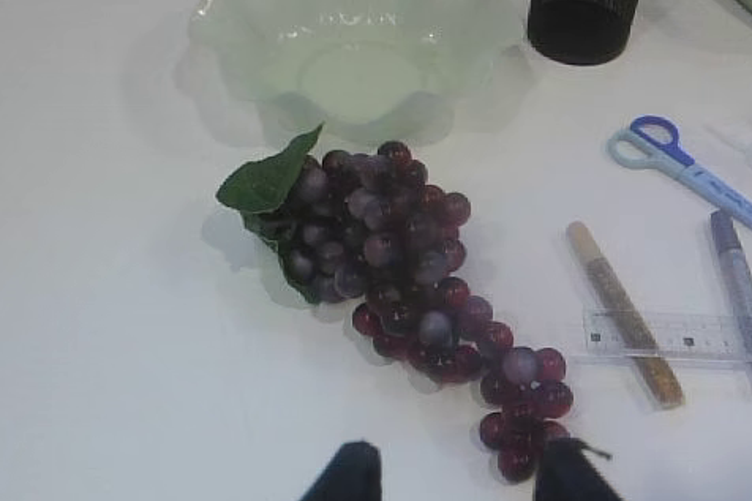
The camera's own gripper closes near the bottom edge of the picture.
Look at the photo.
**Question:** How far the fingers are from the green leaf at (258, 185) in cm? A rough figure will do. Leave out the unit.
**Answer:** 33

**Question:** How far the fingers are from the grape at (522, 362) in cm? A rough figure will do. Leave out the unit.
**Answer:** 26

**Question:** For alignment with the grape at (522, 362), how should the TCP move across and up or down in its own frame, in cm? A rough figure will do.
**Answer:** right by 3; down by 9

